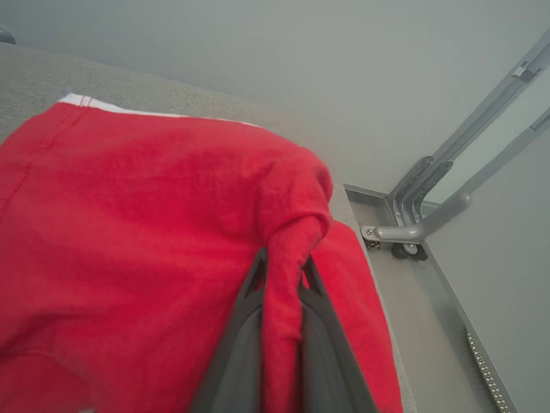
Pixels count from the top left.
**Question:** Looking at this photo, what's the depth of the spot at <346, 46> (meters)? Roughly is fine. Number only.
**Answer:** 0.56

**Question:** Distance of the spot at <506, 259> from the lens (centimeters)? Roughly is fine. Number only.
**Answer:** 55

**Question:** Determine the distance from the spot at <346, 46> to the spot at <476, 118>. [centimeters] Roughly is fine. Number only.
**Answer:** 38

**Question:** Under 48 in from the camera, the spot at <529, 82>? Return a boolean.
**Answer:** true

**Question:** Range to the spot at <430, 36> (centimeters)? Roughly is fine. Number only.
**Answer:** 55

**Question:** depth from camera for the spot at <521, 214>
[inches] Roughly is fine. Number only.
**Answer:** 22

